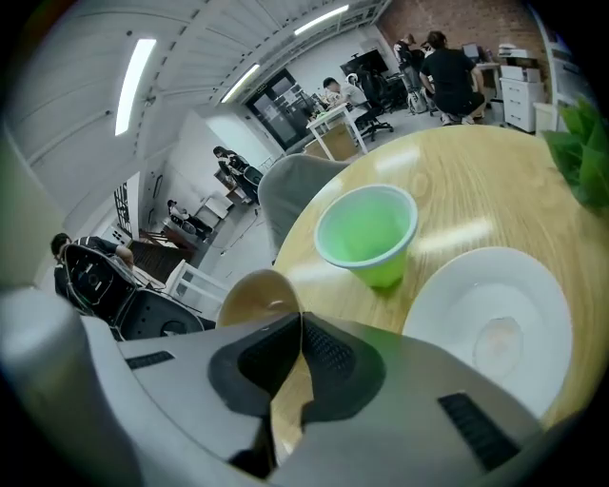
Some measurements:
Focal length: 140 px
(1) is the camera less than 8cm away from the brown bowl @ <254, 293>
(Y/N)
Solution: N
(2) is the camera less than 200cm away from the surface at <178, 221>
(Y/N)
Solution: N
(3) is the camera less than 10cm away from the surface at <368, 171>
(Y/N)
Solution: N
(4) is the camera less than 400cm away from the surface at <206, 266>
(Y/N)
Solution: Y
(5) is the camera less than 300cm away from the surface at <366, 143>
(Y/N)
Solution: Y
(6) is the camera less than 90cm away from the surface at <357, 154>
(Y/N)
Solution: N
